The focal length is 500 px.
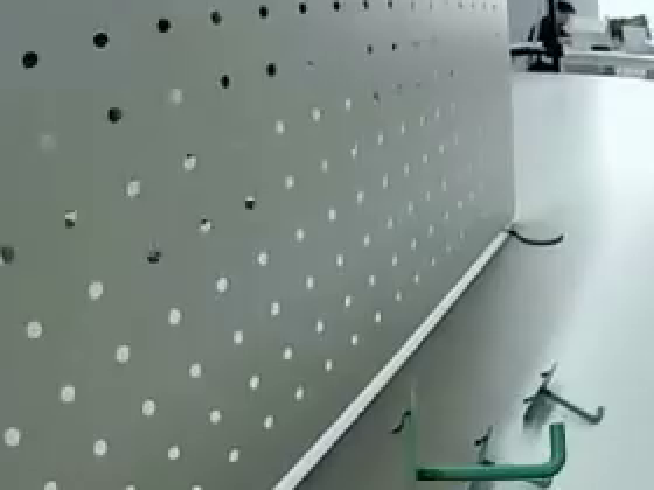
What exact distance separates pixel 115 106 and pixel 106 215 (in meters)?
0.036

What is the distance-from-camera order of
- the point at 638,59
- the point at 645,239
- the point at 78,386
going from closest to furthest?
the point at 78,386
the point at 645,239
the point at 638,59

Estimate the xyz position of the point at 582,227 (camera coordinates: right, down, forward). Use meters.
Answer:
(0.270, -0.022, 0.476)

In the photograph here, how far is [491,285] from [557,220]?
0.534ft

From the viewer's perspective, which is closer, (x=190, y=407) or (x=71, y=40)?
(x=71, y=40)

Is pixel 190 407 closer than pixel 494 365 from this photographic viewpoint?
Yes

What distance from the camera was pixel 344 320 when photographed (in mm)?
273

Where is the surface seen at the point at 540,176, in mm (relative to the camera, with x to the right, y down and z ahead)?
(293, -100, 637)

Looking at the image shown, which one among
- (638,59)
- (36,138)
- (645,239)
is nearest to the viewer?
(36,138)

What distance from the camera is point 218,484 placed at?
0.678ft

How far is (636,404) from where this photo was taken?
0.245m

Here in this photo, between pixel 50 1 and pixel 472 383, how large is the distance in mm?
302

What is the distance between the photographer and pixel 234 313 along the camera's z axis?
0.679ft

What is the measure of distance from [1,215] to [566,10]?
5063 mm

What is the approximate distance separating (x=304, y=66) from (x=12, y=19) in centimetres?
13.4

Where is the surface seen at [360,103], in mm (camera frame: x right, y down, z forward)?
(17, -76, 257)

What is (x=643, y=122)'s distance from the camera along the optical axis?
88.4cm

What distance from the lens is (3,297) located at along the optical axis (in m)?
0.127

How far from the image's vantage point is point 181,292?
0.183 meters

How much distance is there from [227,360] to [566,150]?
0.715 m

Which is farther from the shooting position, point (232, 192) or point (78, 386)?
point (232, 192)

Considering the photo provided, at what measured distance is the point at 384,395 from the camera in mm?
304

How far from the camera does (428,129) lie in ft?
1.056
